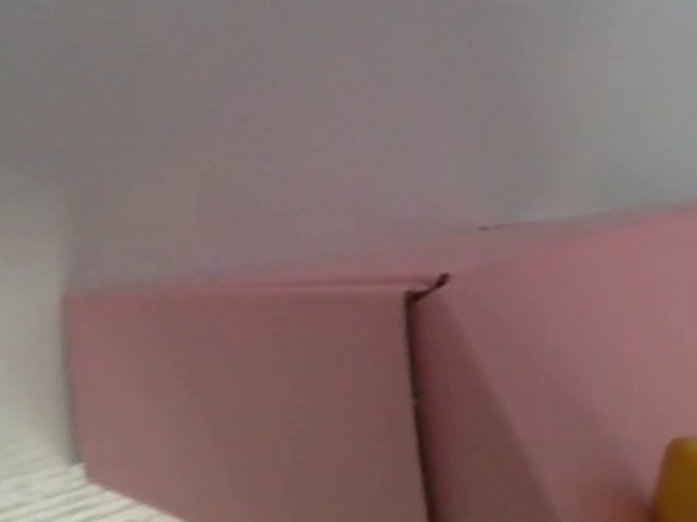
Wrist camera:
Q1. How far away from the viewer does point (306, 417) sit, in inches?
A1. Approximately 4.4 in

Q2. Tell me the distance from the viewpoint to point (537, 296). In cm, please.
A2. Approximately 10.3 cm

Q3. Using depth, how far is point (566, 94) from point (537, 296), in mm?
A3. Approximately 222 mm

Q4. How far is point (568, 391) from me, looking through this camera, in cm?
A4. Approximately 10.0 cm

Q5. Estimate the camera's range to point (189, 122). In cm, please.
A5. Approximately 18.5 cm

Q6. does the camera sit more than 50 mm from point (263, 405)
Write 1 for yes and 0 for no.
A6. 1

